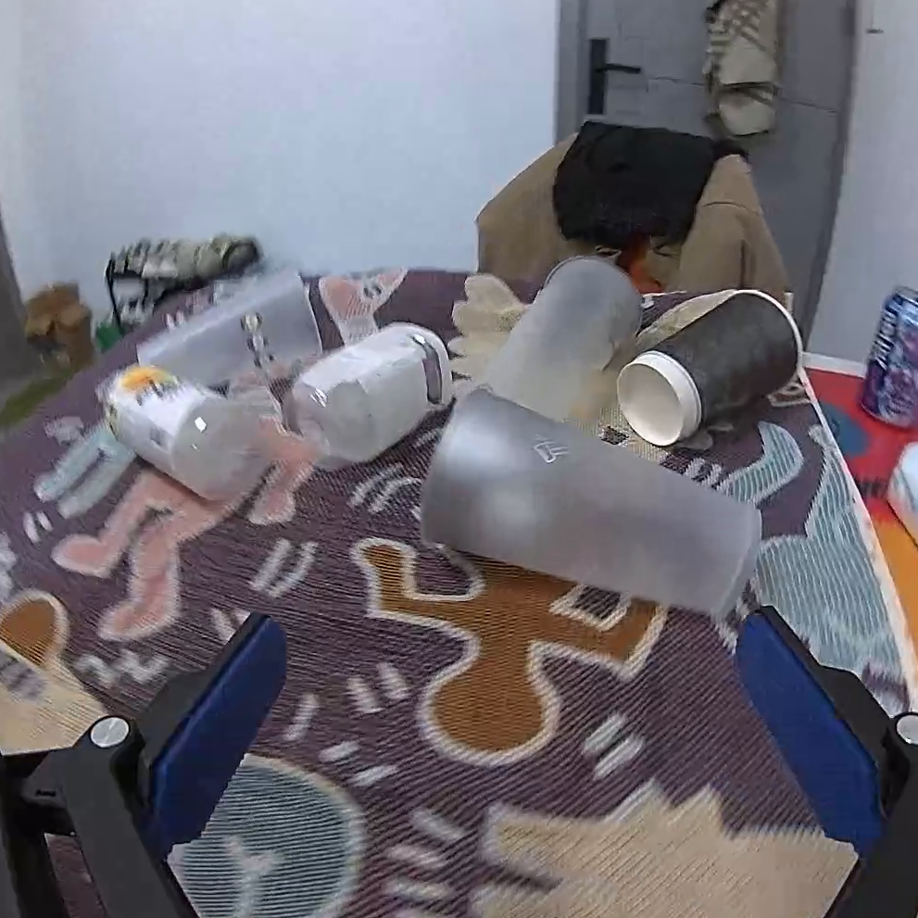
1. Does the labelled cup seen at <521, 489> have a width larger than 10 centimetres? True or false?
false
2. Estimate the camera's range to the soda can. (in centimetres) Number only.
37
